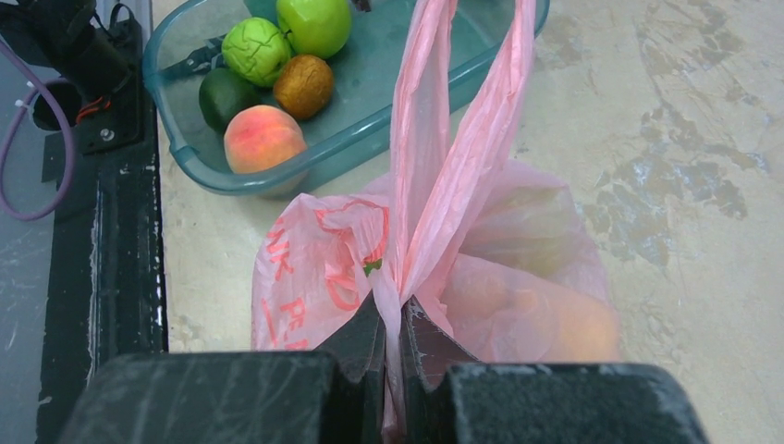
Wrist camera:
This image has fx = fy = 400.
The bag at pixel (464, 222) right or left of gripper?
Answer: right
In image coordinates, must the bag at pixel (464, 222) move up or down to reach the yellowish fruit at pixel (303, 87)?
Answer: up
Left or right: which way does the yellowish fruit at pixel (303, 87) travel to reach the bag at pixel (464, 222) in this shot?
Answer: right
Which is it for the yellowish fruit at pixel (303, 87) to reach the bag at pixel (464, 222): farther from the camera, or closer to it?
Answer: closer
